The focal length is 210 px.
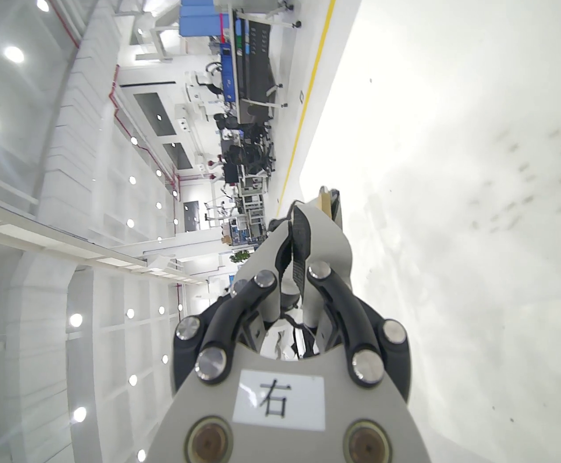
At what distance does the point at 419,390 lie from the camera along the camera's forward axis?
0.32 meters

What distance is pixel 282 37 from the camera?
8.466 ft

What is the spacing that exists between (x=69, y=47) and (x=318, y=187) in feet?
16.83

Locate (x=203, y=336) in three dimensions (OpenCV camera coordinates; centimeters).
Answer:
(-2.6, 3.6, 7.3)

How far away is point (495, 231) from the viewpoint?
0.17 metres

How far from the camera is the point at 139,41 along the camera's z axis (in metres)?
3.88

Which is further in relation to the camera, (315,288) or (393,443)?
(315,288)

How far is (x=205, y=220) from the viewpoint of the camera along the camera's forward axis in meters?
6.28

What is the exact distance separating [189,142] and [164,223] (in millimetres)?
2386

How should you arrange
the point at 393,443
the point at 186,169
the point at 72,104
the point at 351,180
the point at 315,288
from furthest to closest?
1. the point at 186,169
2. the point at 72,104
3. the point at 351,180
4. the point at 315,288
5. the point at 393,443

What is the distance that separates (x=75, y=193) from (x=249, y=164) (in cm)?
307.6

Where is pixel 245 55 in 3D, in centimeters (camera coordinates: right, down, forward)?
(-41.7, -209.6, 234.5)

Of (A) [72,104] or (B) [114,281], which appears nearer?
(A) [72,104]

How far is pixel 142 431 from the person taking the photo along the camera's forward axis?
11.835 feet

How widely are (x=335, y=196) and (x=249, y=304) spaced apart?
0.13 m

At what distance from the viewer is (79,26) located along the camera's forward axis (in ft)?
9.36

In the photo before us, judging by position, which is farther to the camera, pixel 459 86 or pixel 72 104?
pixel 72 104

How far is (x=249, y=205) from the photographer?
571.3 centimetres

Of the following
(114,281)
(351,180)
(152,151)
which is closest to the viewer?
(351,180)

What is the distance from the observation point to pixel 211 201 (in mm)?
6332

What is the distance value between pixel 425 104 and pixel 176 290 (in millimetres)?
6945

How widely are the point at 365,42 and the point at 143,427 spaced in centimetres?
576.7

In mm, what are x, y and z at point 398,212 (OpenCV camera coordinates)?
(162, -25, 285)
